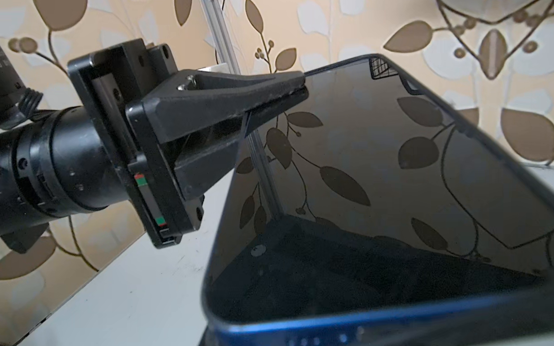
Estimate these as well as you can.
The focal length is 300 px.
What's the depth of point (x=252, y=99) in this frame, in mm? 148 mm
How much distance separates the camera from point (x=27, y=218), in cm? 15.9 cm
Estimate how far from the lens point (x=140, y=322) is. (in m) 0.485 m
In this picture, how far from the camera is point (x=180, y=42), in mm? 738 mm
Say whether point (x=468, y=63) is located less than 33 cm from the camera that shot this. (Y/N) N
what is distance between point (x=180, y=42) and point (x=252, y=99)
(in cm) 69.4 cm
